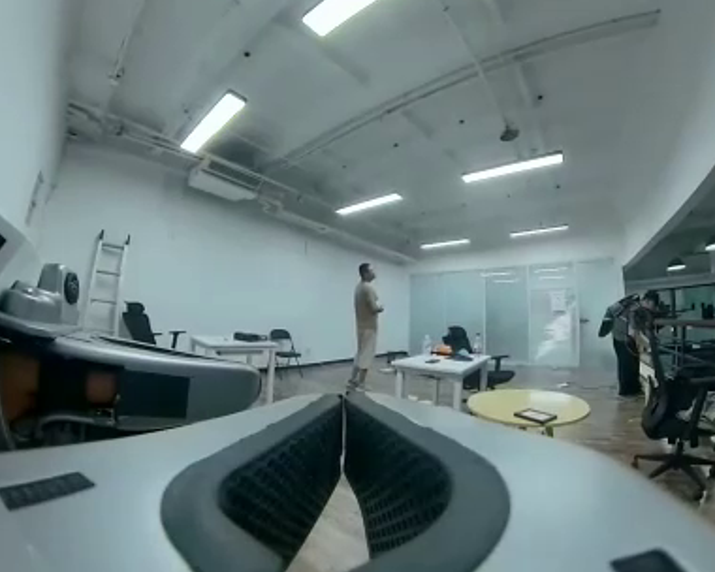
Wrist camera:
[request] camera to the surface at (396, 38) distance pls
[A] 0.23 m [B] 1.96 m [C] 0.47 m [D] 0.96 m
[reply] [B] 1.96 m
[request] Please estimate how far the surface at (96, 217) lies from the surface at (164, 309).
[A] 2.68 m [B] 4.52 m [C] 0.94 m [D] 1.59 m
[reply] [D] 1.59 m
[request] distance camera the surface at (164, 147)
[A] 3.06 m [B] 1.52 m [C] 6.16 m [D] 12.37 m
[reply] [A] 3.06 m
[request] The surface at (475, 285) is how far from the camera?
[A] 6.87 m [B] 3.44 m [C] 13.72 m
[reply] [A] 6.87 m
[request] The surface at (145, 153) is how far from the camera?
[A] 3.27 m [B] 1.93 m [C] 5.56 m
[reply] [A] 3.27 m
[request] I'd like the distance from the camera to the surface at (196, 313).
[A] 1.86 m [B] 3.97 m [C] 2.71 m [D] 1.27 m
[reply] [B] 3.97 m
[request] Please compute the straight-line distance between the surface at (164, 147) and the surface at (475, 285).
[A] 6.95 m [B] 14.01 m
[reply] [A] 6.95 m
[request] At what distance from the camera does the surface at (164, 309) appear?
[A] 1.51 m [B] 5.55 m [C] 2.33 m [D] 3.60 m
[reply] [D] 3.60 m
